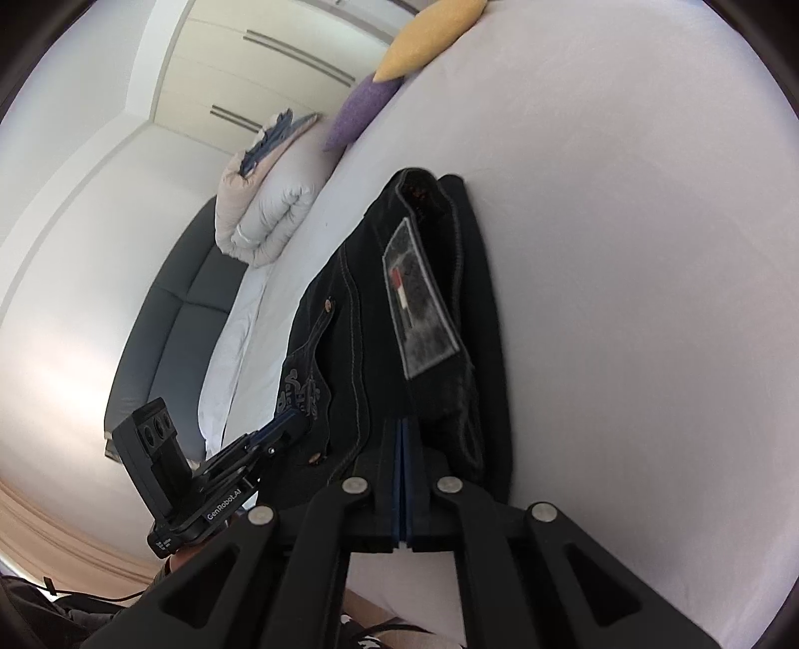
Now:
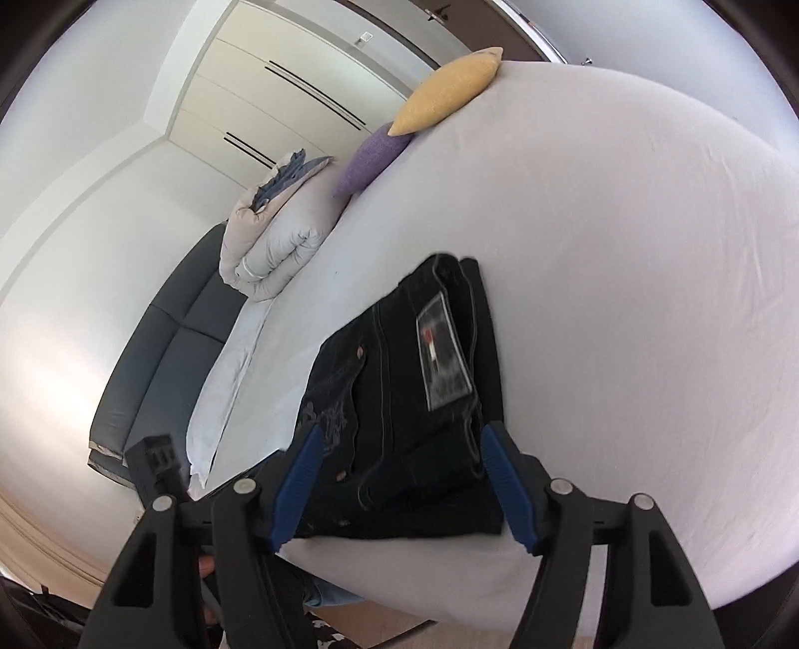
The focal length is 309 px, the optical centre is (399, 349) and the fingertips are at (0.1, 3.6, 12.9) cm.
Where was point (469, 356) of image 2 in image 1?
[452, 301]
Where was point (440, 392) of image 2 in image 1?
[417, 353]
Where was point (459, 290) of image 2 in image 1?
[440, 215]
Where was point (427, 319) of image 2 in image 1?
[393, 255]
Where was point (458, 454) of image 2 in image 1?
[450, 438]
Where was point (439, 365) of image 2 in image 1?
[412, 315]
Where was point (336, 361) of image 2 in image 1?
[310, 318]
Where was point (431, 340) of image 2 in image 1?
[399, 282]
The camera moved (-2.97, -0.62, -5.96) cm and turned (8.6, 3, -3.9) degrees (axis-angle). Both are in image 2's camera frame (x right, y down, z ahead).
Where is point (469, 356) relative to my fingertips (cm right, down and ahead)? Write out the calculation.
Same point in image 1: (452, 301)
Lens distortion: small
With the camera's turn undone = (452, 301) rotated by (-8.6, -3, 3.9) degrees = (436, 351)
Disparity in x = 436 − 469 = -33 px
Pixels from centre = 436 − 399 = 37 px
Depth = (focal length × move right − pixels from centre × move ahead) / disparity = (309 × (-2.97) − 37 × (-5.96)) / (-33) = (-917.73 − (-220.52)) / (-33) = -697.21 / (-33) = 21.1 cm
Right of the camera = (x − centre x) × depth / focal length = (469 − 399) × 21.1 / 309 = 4.8 cm
Down from the camera = (y − centre y) × depth / focal length = (356 − 349) × 21.1 / 309 = 0.5 cm
From the fingertips = (right, down, depth) − fingertips = (4.8, 0.5, 21.1) − (0.1, 3.6, 12.9) = (4.7, -3.1, 8.2) cm
Would closing now pinch that exact spot? no
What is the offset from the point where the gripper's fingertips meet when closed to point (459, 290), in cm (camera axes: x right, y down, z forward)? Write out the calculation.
Same point in image 1: (440, 215)
Lens distortion: small
With the camera's turn undone = (440, 215) rotated by (-8.6, -3, 3.9) degrees = (429, 270)
Disparity in x = 429 − 459 = -30 px
Pixels from centre = 429 − 399 = 30 px
Depth = (focal length × move right − pixels from centre × move ahead) / disparity = (309 × (-2.97) − 30 × (-5.96)) / (-30) = (-917.73 − (-178.8)) / (-30) = -738.93 / (-30) = 24.6 cm
Right of the camera ≈ 4.9 cm
Down from the camera ≈ -4.8 cm
From the fingertips = (right, down, depth) − fingertips = (4.9, -4.8, 24.6) − (0.1, 3.6, 12.9) = (4.8, -8.4, 11.7) cm
Would closing now pinch that exact spot? no
